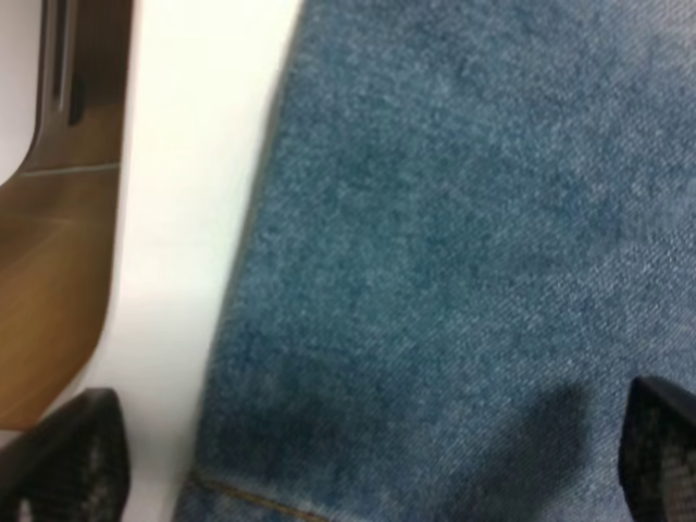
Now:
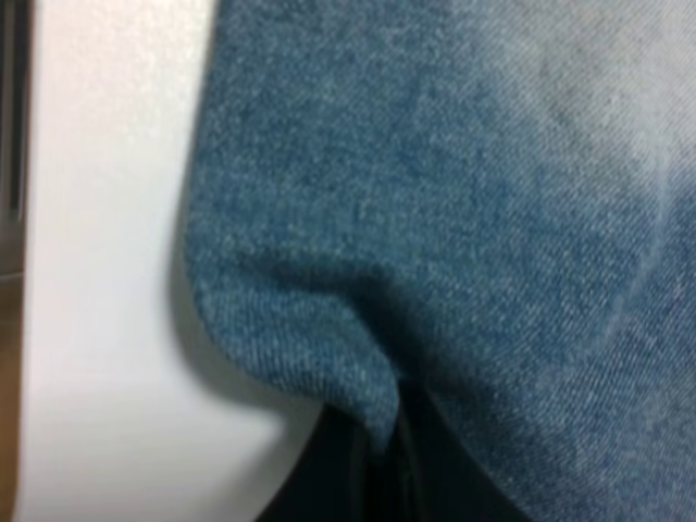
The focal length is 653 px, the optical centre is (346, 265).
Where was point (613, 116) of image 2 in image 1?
out of view
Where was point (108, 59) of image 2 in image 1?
out of view
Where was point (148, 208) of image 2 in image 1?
[261, 46]
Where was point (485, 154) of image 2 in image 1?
[604, 17]
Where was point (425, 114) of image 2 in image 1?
out of view
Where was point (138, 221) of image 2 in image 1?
[250, 59]
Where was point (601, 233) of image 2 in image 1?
out of view
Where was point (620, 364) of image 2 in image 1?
out of view
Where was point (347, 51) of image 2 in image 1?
out of view
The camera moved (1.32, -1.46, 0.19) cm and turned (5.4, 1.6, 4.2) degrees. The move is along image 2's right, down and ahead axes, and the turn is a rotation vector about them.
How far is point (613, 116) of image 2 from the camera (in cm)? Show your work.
Match in image 1: out of view, so can't triangulate
Depth by eye: about 11.8 cm
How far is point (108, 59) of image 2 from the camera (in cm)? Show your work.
Match in image 1: out of view, so can't triangulate
Depth by eye: about 10.2 cm
